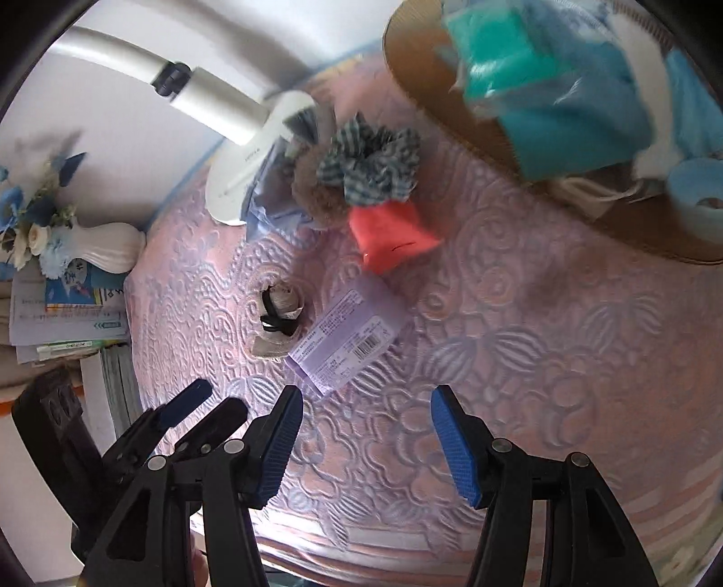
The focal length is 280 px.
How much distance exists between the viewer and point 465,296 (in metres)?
0.155

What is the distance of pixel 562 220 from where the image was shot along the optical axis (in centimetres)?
12.7

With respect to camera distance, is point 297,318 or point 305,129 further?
point 297,318

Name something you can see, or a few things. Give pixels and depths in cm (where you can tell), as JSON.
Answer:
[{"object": "woven basket", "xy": [433, 94]}, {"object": "crumpled light-blue cloth", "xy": [267, 199], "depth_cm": 16.5}, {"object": "brown fluffy scrunchie", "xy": [313, 194], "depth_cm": 14.3}, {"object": "black band", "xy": [274, 318]}, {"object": "lilac packet", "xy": [347, 334], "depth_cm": 16.5}, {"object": "red-orange pouch", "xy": [391, 234], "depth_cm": 15.7}]

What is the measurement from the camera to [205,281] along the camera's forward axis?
0.263m

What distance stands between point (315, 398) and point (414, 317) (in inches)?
3.79

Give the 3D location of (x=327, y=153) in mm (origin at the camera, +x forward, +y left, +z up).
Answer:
(136, 20, 93)

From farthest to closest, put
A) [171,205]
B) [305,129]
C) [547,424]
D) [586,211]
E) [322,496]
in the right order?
1. [171,205]
2. [322,496]
3. [305,129]
4. [547,424]
5. [586,211]

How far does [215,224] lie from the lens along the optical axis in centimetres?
25.4

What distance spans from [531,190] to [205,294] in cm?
30.4

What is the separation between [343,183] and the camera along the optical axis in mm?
133

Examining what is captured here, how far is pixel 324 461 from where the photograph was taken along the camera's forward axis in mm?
198

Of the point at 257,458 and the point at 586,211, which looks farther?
the point at 586,211

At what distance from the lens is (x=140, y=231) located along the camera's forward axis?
383mm

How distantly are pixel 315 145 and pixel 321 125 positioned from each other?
17 mm

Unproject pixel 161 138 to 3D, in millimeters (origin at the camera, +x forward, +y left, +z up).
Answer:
(238, 270, 241)

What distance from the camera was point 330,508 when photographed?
0.197 meters

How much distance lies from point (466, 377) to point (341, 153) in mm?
144
